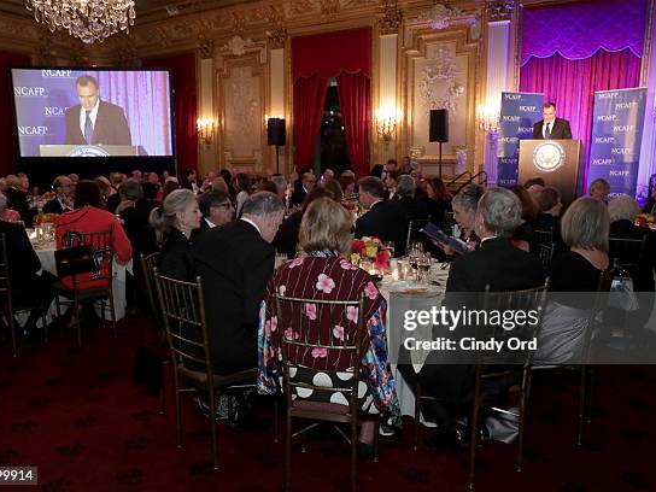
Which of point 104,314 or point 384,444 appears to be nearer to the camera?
point 384,444

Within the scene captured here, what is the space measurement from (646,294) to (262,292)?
11.3 feet

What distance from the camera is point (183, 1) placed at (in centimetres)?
1266

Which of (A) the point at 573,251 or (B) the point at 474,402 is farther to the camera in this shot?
(A) the point at 573,251

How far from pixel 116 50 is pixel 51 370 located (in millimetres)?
12051

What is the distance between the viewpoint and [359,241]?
4.00m

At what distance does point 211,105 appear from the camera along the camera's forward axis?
524 inches

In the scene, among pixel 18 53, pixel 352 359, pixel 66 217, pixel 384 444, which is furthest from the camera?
pixel 18 53

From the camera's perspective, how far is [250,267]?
2.93 metres

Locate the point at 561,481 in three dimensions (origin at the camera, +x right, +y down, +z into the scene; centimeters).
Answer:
(121, 122, 287)

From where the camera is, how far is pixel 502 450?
10.4ft

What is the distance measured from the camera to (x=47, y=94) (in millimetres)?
12118

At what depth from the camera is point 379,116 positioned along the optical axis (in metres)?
11.1

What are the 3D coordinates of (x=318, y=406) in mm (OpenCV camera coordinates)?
(-44, 779, 2664)

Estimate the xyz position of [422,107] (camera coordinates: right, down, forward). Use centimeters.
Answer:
(182, -265, 1059)

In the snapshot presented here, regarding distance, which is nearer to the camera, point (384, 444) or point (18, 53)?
point (384, 444)

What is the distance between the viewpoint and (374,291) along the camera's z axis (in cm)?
251

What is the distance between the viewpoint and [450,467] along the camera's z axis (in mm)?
3006

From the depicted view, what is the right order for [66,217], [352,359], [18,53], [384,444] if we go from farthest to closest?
[18,53] → [66,217] → [384,444] → [352,359]

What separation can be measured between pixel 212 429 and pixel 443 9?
29.1 feet

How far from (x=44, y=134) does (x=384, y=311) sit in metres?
12.0

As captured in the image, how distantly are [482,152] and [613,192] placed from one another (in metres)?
2.32

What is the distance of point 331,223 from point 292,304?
1.45 ft
